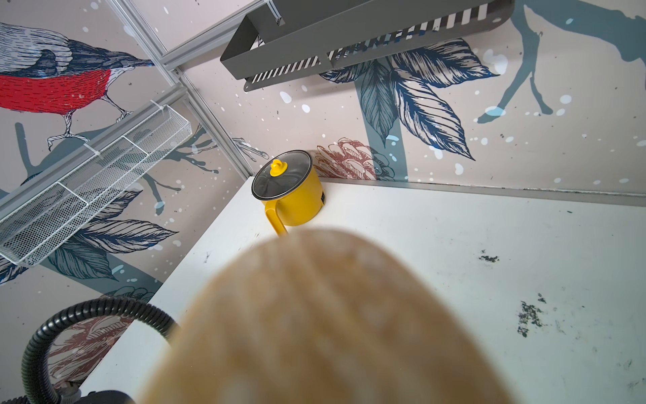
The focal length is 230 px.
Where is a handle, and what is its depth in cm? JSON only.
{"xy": [270, 208], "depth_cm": 52.2}
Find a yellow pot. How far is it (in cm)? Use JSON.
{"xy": [288, 187], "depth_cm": 53.5}
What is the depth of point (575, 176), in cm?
41.4
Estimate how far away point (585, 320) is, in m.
0.303
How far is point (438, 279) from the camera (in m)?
0.403
